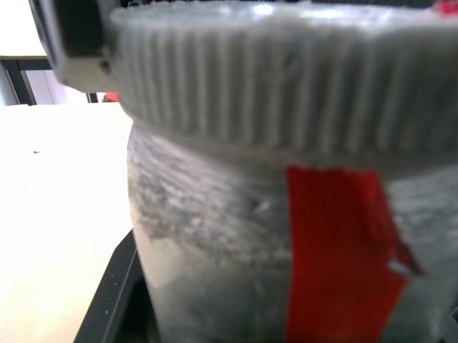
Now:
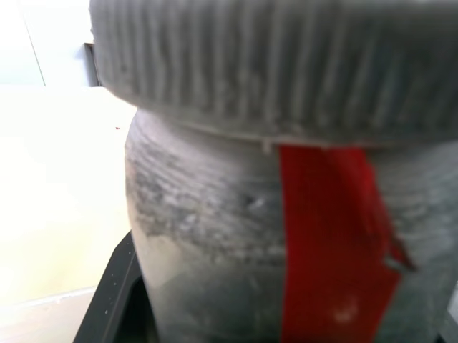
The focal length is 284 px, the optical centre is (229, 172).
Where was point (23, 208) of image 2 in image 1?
out of view
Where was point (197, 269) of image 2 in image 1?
moved
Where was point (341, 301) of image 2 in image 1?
moved
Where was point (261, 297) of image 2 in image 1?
moved
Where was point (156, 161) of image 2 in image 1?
moved
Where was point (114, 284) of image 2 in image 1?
on the gripper
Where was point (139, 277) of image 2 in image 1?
on the gripper
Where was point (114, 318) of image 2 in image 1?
on the gripper
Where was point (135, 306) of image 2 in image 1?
on the gripper
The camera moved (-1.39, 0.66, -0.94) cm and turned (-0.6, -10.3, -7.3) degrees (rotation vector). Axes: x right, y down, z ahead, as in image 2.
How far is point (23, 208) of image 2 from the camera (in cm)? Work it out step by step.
Match in image 1: out of view, so can't triangulate
Depth by eye ~ 30.5 cm
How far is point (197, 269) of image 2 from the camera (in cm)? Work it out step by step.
Match in image 1: it moved, so can't triangulate
Depth by eye ~ 5.8 cm
